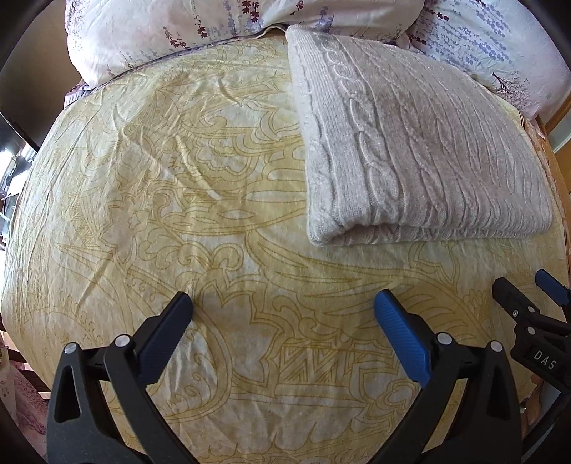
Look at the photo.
how about the yellow patterned bedspread at (178, 178), is it farther than 9 inches from the camera
A: Yes
B: No

B

Please compute the straight-line distance between the yellow patterned bedspread at (178, 178) and the point at (395, 161).
A: 3.4 inches
B: 4.9 inches

B

Assess if the point at (239, 235) is at a larger distance from the camera than the point at (139, 120).
A: No
B: Yes

A

